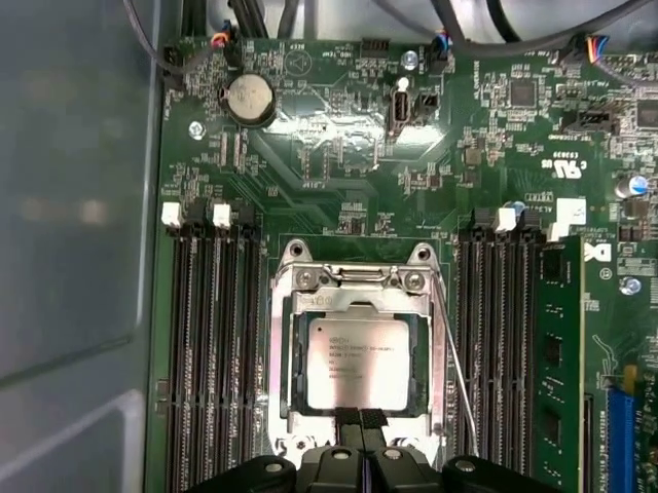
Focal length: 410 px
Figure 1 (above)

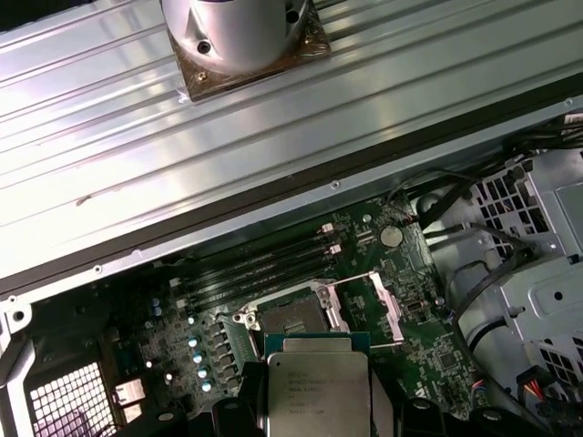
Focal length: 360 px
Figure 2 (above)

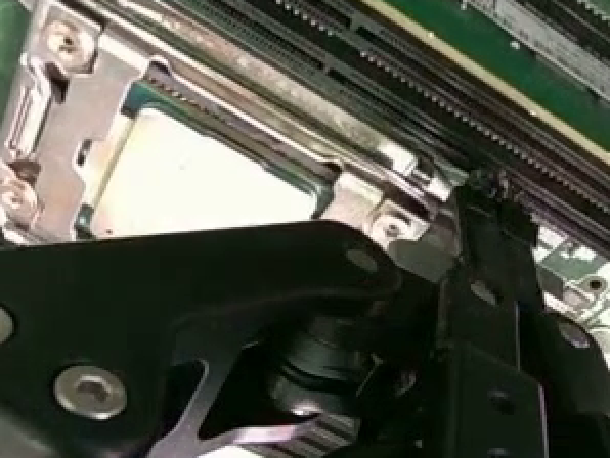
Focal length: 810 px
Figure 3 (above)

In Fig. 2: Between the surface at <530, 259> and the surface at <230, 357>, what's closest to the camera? surface at <530, 259>
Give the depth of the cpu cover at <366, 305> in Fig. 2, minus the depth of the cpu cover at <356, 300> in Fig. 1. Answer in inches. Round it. 6
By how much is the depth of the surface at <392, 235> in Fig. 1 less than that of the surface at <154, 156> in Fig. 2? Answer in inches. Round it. 8
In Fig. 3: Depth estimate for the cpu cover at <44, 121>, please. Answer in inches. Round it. 7
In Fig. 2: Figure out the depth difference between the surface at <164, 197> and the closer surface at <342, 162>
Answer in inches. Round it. 7
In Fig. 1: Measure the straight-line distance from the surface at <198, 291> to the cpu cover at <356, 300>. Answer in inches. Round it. 3
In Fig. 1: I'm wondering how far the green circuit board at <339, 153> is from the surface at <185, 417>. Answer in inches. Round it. 5
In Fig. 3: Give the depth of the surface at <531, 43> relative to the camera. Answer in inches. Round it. 4
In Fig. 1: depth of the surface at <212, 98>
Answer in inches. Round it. 7
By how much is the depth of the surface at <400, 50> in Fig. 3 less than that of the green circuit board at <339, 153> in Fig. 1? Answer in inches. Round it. 2
